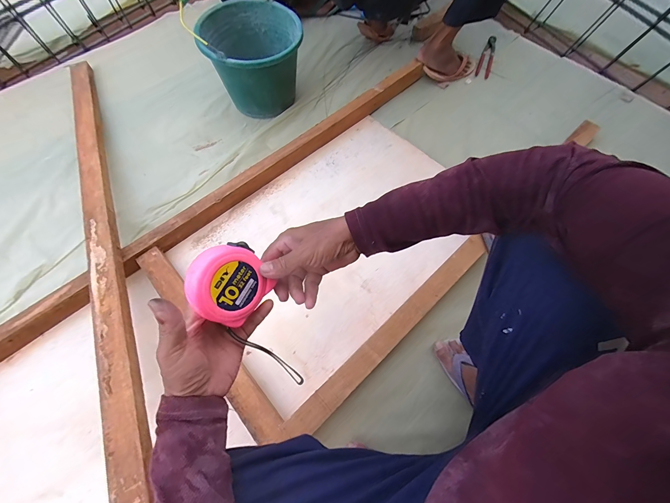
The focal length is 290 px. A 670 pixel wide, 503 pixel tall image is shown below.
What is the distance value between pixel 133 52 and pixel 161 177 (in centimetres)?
69.0

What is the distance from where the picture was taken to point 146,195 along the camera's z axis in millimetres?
837

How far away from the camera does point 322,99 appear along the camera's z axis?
1.01 metres

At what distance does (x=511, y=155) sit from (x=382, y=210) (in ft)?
0.48

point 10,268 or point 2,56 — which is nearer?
point 10,268

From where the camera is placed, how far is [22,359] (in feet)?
2.14

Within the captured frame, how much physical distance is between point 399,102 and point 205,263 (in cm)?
99.2

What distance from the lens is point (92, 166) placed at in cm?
78.9

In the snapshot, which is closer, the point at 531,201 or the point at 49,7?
the point at 531,201

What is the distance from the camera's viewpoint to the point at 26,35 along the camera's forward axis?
1068mm

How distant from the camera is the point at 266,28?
0.93m

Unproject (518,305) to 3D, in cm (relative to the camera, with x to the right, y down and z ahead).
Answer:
(21.8, 6.4, 34.8)

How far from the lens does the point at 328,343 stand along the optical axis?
25.82 inches

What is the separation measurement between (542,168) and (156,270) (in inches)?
29.76

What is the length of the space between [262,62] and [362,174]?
0.40 m

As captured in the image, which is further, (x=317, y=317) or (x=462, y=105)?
(x=462, y=105)

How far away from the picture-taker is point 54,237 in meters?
0.82

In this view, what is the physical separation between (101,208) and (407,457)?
0.84m

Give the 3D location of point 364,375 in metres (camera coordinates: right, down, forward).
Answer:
(0.059, 0.247, 0.586)

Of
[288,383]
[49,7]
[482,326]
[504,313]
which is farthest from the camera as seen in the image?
[49,7]

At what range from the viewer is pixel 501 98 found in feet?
3.17

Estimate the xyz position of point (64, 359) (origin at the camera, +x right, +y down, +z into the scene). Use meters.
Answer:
(-0.600, 0.240, 0.649)

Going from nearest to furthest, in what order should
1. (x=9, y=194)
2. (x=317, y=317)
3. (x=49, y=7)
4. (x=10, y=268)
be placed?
(x=317, y=317)
(x=10, y=268)
(x=9, y=194)
(x=49, y=7)
